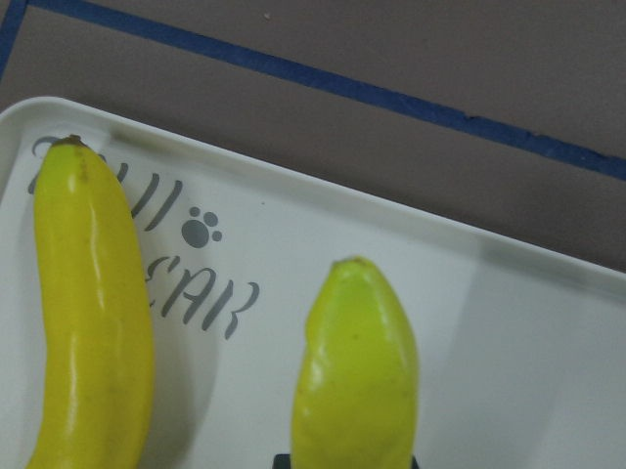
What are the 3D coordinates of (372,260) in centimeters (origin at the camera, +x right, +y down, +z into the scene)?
(2.8, 1.1, 21.4)

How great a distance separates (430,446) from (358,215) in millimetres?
111

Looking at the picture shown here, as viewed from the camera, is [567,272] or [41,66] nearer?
[567,272]

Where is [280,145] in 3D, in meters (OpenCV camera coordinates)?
(-0.016, -0.045, 0.223)

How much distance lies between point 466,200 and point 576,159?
0.056 metres

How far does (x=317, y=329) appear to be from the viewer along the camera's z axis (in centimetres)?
18.6

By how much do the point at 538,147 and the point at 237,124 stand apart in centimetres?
14.6

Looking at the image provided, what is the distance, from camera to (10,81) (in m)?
0.233

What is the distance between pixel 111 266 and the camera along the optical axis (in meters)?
0.187

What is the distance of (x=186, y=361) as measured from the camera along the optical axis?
8.47 inches

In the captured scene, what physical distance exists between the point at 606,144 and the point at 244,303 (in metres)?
0.188

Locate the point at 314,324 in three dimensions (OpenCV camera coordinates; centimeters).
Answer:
(0.0, 3.7, 19.1)

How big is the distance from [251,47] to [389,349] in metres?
0.160

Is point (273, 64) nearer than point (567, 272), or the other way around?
point (567, 272)

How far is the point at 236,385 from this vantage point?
21.3 centimetres

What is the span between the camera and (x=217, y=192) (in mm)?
221

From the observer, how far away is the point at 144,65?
9.05 inches

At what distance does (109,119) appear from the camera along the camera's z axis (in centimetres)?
21.8

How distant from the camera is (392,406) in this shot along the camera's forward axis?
17.1 centimetres

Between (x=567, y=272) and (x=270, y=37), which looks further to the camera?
(x=270, y=37)

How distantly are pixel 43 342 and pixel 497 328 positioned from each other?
21.5 cm
